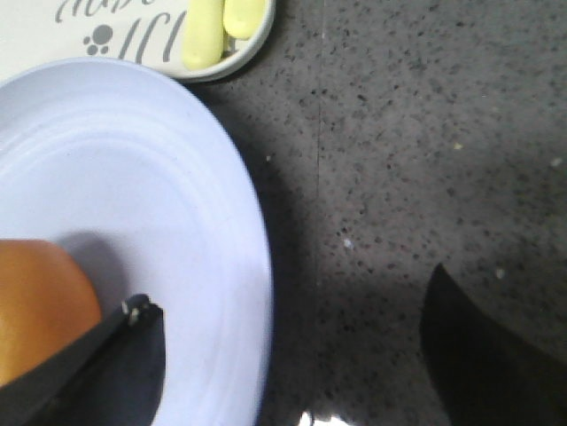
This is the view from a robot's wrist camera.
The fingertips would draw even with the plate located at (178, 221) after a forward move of 8 cm.
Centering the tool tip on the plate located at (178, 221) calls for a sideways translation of 5 cm left.
